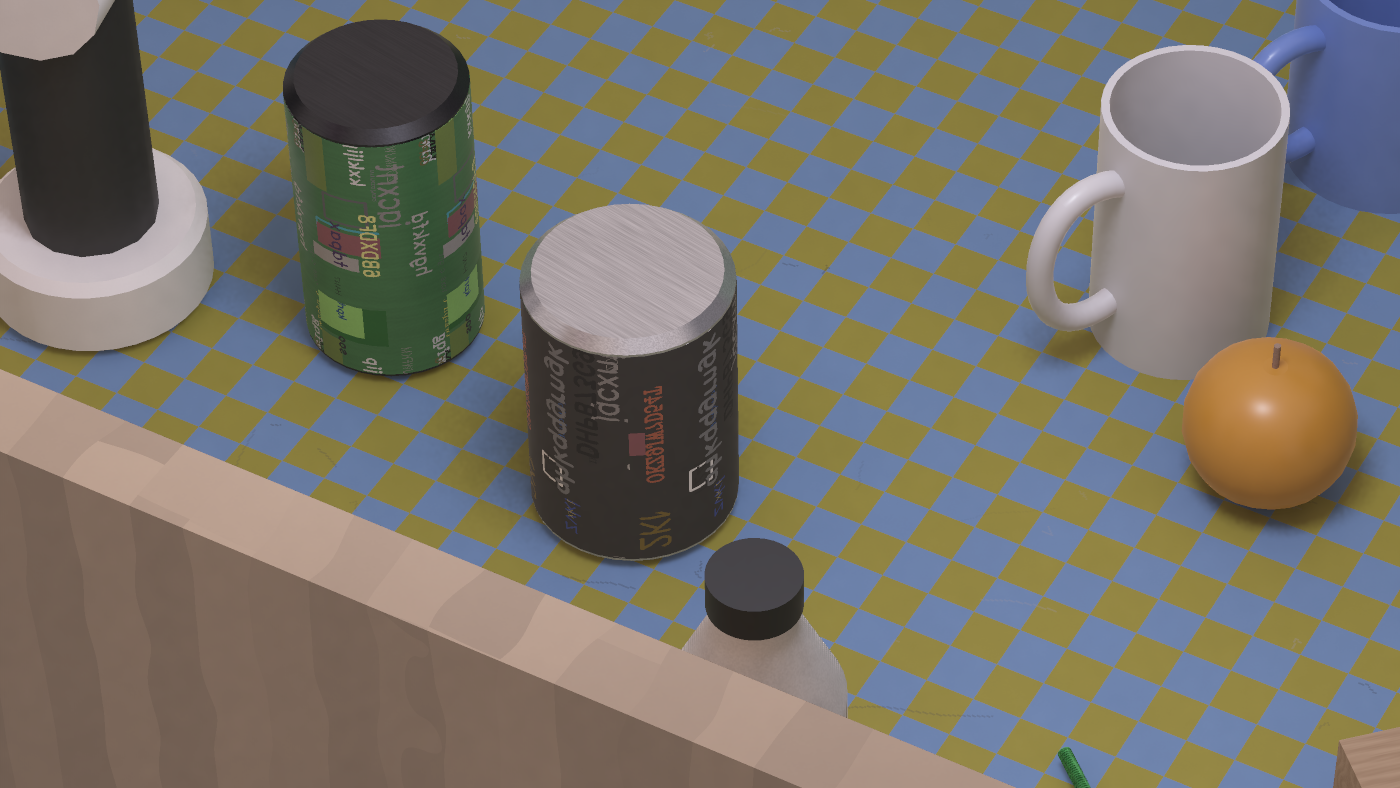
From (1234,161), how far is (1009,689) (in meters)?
0.20

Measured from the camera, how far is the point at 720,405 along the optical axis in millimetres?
1628

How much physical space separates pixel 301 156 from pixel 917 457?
0.804 ft

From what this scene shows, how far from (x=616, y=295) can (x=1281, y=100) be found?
25.5cm

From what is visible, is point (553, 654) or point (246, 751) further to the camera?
point (246, 751)

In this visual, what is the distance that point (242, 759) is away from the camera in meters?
1.02

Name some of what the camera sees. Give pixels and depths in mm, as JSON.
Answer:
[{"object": "mug", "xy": [1175, 212], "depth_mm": 1666}]

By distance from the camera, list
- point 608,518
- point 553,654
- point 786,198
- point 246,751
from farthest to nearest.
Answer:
point 786,198 > point 608,518 > point 246,751 > point 553,654

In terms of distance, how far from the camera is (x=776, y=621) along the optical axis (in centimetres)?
141.7

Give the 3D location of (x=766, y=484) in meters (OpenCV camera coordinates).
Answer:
(0.024, 0.032, 1.690)

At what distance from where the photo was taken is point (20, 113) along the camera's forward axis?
66.40 inches

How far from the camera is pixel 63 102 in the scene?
1673mm

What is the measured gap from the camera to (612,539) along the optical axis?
5.422 ft

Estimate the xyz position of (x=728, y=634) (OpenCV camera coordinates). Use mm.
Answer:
(9, 72, 1422)

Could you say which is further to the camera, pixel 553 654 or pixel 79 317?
pixel 79 317

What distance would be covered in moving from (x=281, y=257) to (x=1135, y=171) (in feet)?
1.09

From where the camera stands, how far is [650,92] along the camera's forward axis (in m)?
1.84

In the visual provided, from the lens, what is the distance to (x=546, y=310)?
1.60 metres
